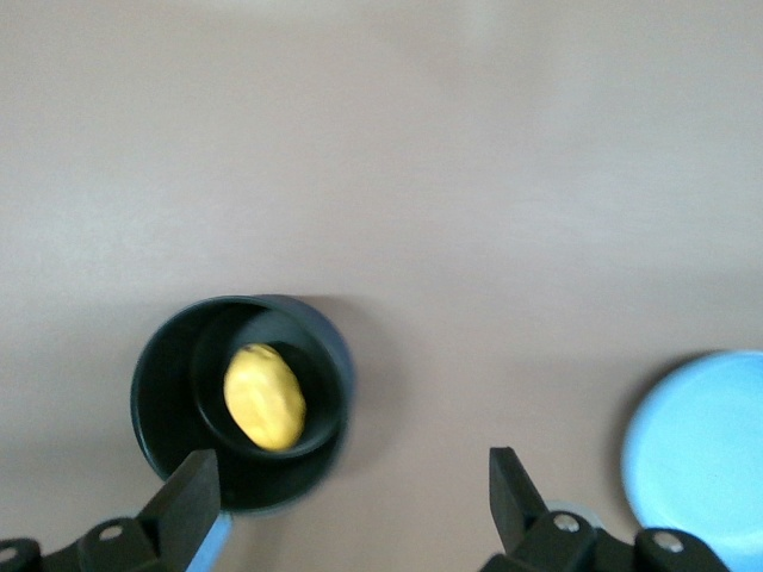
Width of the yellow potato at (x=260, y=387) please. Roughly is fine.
That'd be about 6cm.

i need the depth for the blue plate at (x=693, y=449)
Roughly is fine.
That's 41cm.

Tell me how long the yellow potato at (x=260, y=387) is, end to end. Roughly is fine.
Maybe 9cm.

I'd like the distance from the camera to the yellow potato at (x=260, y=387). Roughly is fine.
About 38cm.

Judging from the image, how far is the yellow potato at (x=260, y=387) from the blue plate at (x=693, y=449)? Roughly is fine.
About 38cm.

